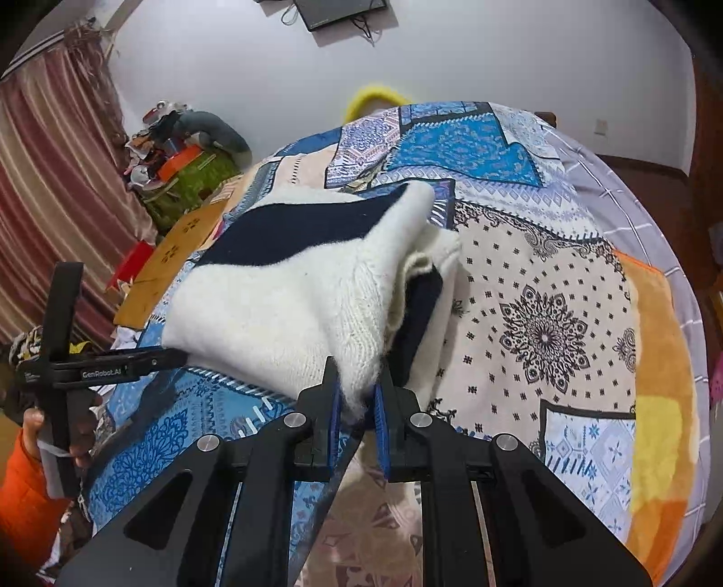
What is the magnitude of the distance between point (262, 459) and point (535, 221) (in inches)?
13.91

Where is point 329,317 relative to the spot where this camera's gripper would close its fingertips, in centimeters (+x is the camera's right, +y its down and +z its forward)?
(-1.2, -2.8, 0.3)

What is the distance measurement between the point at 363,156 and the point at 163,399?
58.8cm

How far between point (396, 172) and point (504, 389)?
1.068 ft

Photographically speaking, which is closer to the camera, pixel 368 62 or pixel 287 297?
pixel 287 297

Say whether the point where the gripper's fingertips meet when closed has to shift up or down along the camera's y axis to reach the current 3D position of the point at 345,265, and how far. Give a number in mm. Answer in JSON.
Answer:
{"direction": "up", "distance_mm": 54}

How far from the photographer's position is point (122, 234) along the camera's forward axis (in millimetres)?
1312

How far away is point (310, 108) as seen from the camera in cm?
127.9

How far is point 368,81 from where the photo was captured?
1.10 meters

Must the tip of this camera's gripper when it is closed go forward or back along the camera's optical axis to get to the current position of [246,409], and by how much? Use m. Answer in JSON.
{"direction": "forward", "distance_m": 0.041}

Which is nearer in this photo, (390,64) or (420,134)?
(420,134)

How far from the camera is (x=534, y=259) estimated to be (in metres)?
0.25

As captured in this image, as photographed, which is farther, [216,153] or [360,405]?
[216,153]

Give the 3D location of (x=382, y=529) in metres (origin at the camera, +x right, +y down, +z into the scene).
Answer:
(0.014, 0.113, 0.103)

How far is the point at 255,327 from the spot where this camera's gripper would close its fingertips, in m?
0.07

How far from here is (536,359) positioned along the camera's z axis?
0.20 metres

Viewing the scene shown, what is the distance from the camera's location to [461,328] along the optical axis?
0.665 ft

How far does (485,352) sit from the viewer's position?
188 mm

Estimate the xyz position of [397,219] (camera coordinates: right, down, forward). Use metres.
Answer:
(0.029, -0.052, 0.174)

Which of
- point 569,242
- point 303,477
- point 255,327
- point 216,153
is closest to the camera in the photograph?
point 303,477

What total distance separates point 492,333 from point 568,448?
0.12 meters

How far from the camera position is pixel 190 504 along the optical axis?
4.2 cm

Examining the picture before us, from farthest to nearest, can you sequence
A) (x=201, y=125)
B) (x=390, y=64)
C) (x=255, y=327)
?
(x=201, y=125) > (x=390, y=64) > (x=255, y=327)

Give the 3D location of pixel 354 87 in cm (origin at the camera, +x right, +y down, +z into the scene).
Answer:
(0.5, -109.9, 114.7)

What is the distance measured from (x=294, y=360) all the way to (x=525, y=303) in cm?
22.1

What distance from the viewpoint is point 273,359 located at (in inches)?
5.66

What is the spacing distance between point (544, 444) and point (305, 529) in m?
0.17
